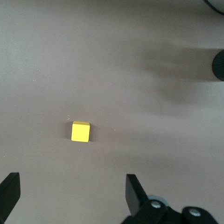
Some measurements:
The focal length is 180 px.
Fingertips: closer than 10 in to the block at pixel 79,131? No
